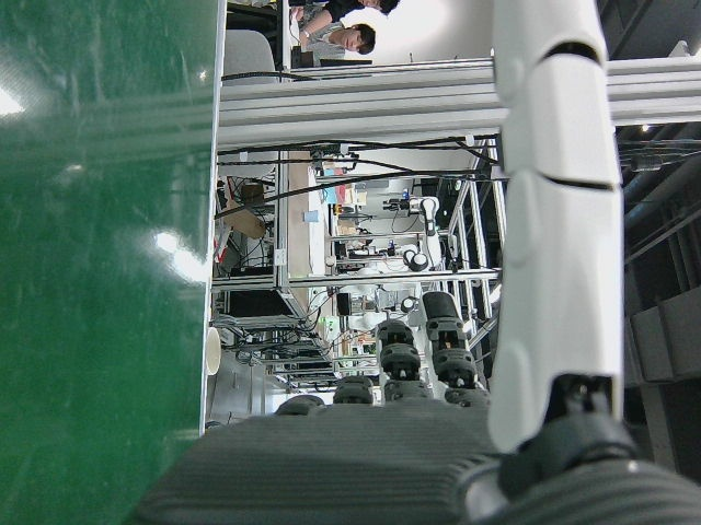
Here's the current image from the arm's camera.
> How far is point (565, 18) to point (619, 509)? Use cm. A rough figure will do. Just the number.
8
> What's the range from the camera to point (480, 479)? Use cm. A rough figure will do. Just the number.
8
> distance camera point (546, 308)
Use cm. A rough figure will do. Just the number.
8
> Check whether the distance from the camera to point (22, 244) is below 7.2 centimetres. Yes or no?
No
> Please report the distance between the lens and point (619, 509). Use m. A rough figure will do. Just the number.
0.07
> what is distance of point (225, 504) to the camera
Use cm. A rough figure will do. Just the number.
8
